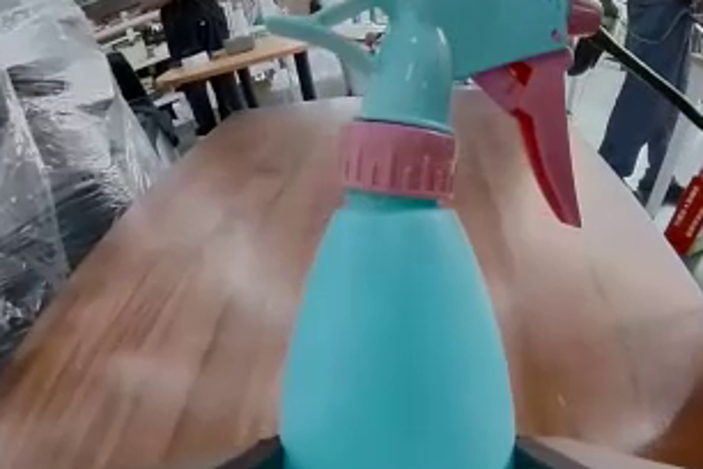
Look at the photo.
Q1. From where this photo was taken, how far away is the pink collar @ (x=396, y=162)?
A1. 0.072 m

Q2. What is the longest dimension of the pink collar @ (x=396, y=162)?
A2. 0.026 m

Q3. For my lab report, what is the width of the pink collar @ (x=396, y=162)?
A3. 0.015 m

